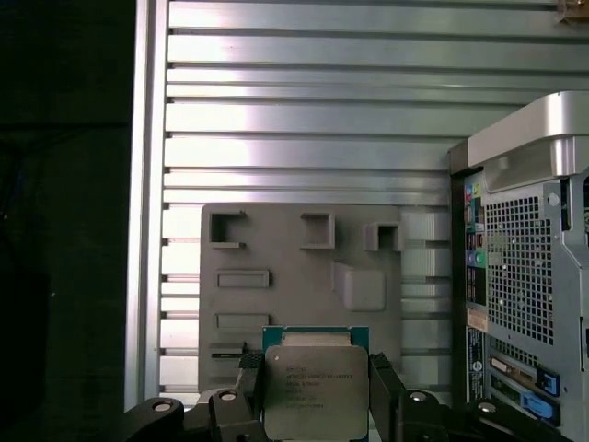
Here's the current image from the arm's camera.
Estimate depth: point (69,309).
Answer: approx. 120.9 cm
What's the extra depth of point (123,263) beyond the grey plastic fixture near (295,276)?
Answer: approx. 82.0 cm
Verify: the cpu near (316,394) has smaller depth from the camera than point (341,82).
Answer: yep
how far between the grey plastic fixture near (295,276) and the cpu near (316,394)
Answer: approx. 24.8 cm
For this image, determine the depth of point (304,35).
Answer: approx. 42.0 cm
